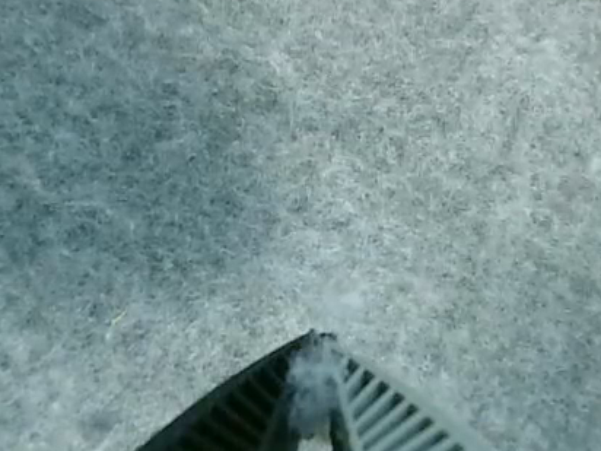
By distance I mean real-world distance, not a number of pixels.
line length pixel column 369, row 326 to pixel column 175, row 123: 7.1 cm
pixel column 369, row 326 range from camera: 16.7 cm
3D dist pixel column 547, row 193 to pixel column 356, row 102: 5.9 cm
